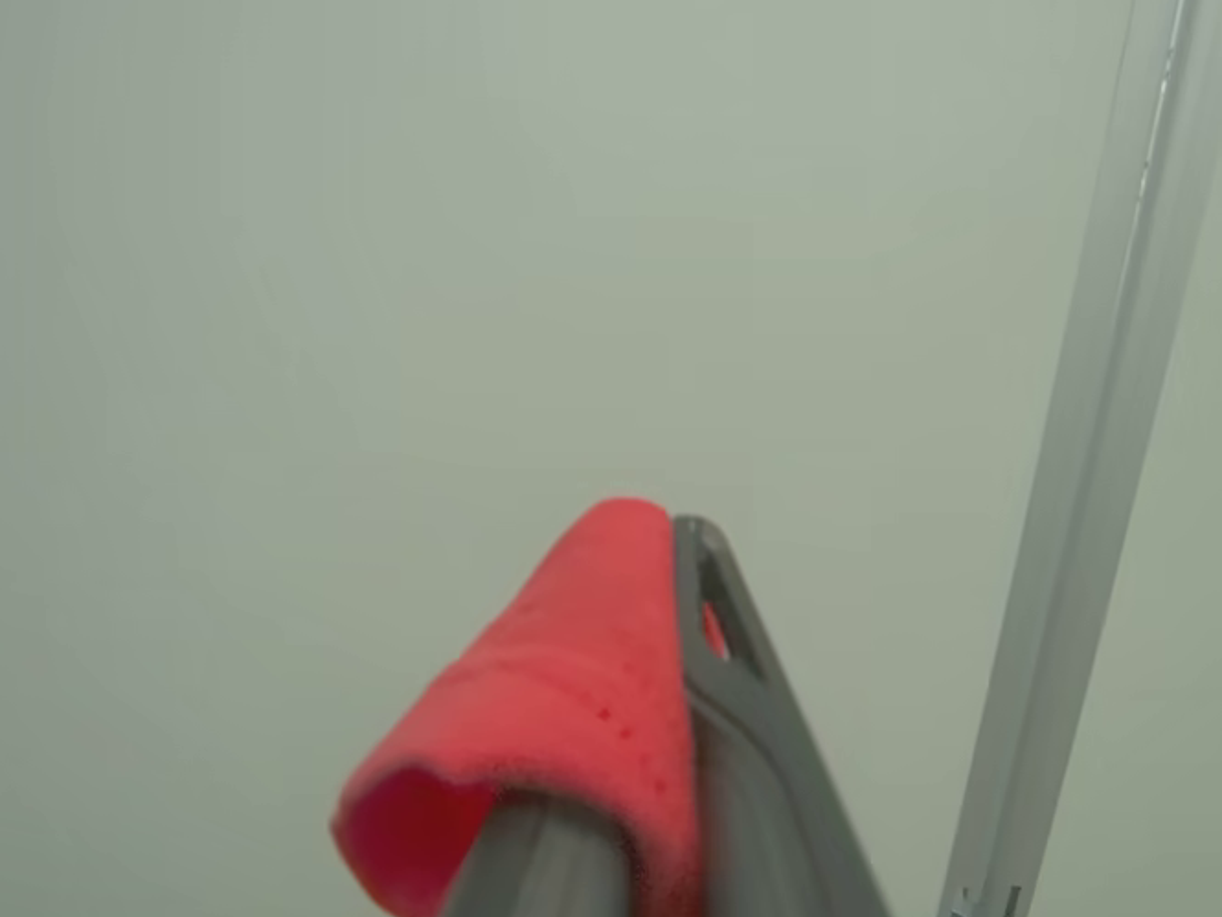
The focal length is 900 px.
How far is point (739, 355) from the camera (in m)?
0.579
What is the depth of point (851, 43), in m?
0.542
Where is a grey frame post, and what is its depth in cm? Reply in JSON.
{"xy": [1138, 237], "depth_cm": 56.5}
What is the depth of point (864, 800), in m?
0.645
